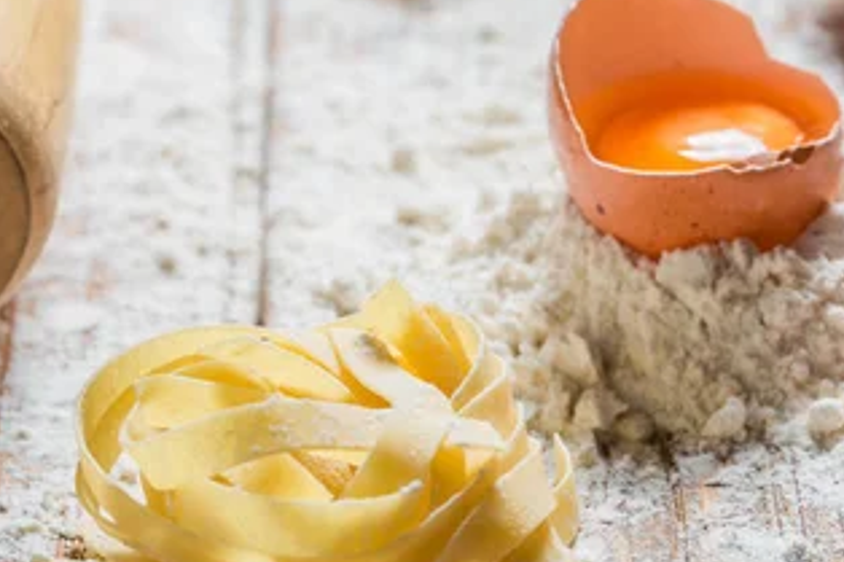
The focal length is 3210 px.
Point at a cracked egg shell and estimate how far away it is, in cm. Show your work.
Location: (686, 52)
Edges: (565, 20), (810, 221)
Apparent span = sqrt((810 - 565)^2 + (221 - 20)^2) = 317 px
Physical span ≈ 5.1 cm
Depth = focal length * physical span / apparent span = 3210 * 5.1 / 317 = 51.6 cm
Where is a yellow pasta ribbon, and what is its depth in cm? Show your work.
Location: (321, 488)
Edges: (79, 471), (573, 504)
Apparent span = sqrt((573 - 79)^2 + (504 - 471)^2) = 495 px
Physical span ≈ 7.1 cm
Depth = focal length * physical span / apparent span = 3210 * 7.1 / 495 = 46.0 cm
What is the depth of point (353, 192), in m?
0.562
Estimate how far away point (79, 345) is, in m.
0.528
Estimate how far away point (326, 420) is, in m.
0.461
